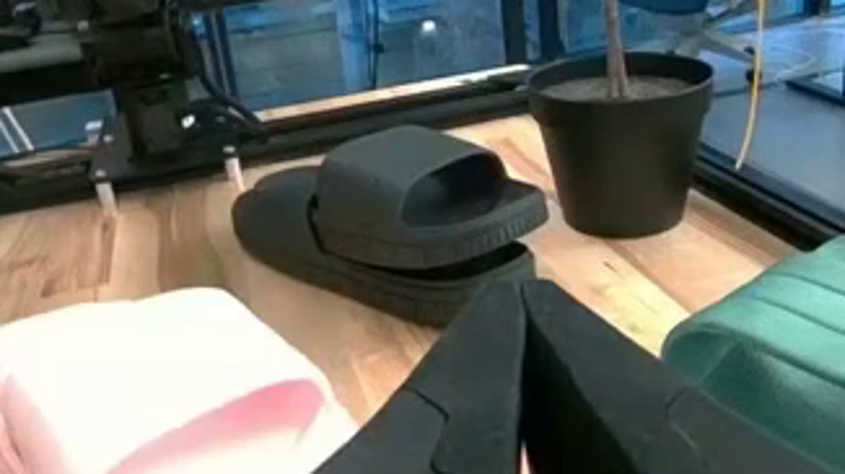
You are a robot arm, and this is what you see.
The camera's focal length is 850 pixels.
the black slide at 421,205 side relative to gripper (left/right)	left
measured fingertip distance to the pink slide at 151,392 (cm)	21.4
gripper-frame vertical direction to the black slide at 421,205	down
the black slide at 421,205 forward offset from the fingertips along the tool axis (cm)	32.8
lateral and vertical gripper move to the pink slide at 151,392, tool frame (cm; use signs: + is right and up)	-11.1, -11.4
